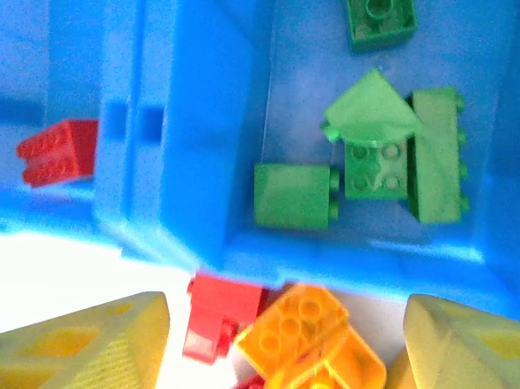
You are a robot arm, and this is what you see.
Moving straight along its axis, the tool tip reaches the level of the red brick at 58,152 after 0.108 metres.
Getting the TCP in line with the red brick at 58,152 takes 0.126 metres to the left and 0.003 metres up.
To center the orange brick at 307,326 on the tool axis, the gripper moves 0.012 metres to the right and 0.087 metres down.
